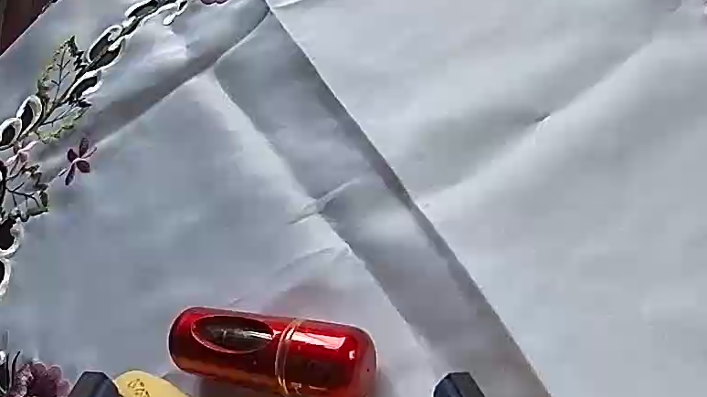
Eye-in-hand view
(1) The red metallic capsule-shaped case — how wide is it in reality?
Solution: ~2.4 cm
